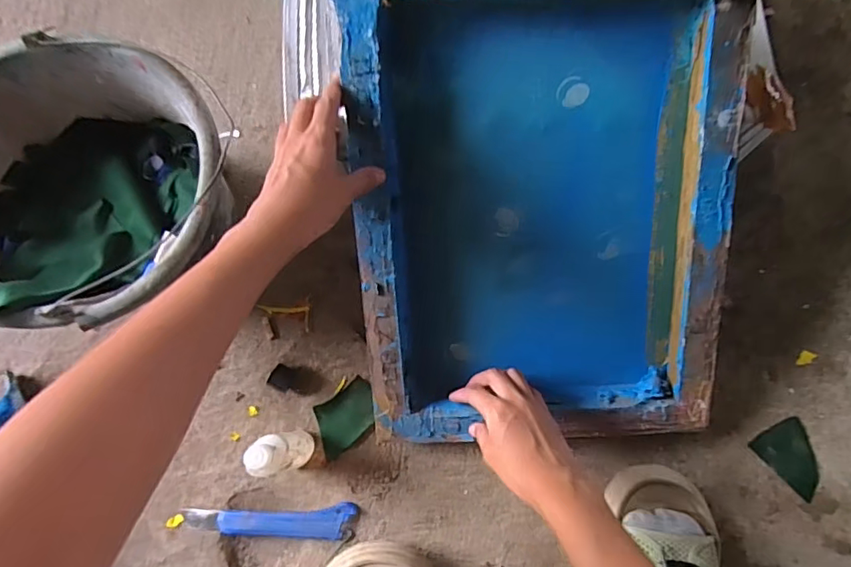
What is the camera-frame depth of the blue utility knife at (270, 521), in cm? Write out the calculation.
Edges: (182, 518), (357, 518)
True size across the line of sight ≈ 16.8 cm
Apparent size = 357 - 182 = 175 px
Focal length ≈ 530 px
Distance = focal length * true size / apparent size = 530 * 16.8 / 175 = 50.9 cm
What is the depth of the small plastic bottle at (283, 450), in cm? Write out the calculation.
Edges: (242, 462), (315, 442)
True size across the line of sight ≈ 6.9 cm
Apparent size = sqrt((315 - 242)^2 + (462 - 442)^2) = 76 px
Distance = focal length * true size / apparent size = 530 * 6.9 / 76 = 48.1 cm
